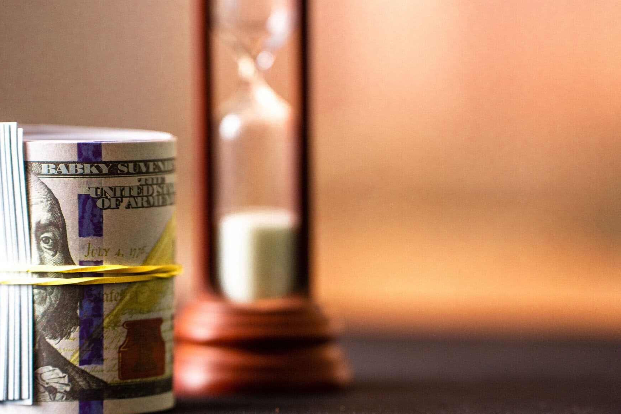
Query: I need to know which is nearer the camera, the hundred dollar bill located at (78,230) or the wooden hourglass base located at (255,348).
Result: the hundred dollar bill
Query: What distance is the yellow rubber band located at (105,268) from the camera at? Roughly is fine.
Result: approximately 332 mm
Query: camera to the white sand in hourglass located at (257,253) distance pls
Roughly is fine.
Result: approximately 390 mm
